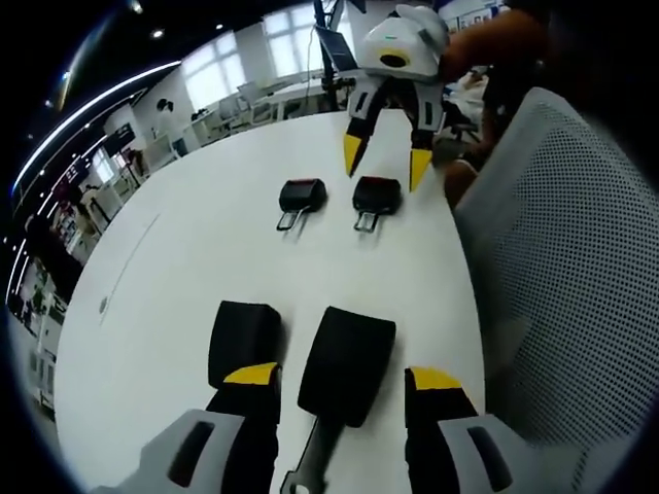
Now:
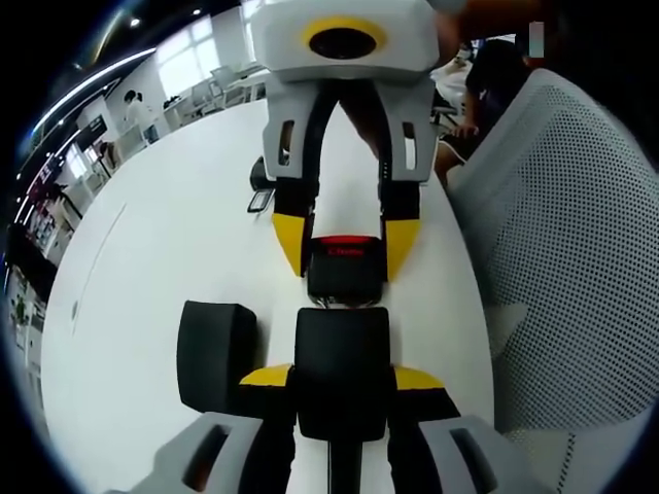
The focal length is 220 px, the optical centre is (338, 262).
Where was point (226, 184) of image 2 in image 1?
[256, 202]
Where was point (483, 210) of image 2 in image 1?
[489, 225]
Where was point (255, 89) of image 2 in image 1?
[282, 105]
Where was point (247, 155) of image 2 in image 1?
[275, 176]
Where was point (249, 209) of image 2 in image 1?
[278, 227]
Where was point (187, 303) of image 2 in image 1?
[223, 302]
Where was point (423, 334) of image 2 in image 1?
[425, 338]
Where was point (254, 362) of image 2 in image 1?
[276, 356]
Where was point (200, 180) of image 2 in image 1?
[232, 197]
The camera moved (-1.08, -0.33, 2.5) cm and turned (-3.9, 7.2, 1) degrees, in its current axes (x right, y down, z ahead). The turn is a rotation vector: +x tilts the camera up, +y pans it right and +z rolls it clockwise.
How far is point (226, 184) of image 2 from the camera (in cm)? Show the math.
Match in image 1: (256, 202)
Lens distortion: too large to triangulate
Depth by eye ~ 23.6 cm
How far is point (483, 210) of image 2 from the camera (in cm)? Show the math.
Match in image 1: (489, 225)
Lens distortion: too large to triangulate
Depth by eye ~ 18.0 cm
